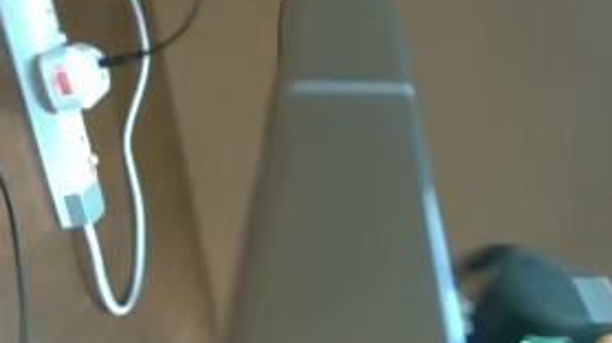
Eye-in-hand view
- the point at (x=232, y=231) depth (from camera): 105.9 cm
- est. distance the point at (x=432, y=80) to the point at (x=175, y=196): 38.1 cm
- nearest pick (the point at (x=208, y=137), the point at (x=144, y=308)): the point at (x=144, y=308)
